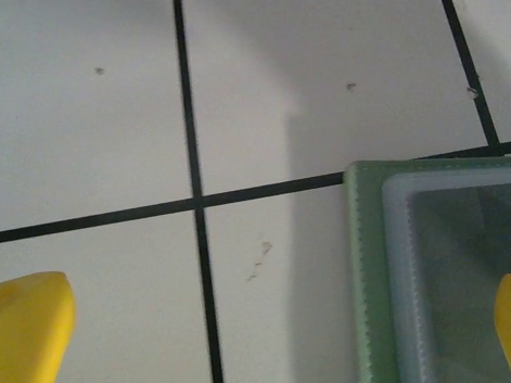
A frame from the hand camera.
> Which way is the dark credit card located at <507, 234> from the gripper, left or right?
right
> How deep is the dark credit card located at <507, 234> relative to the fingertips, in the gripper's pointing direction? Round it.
1 inch
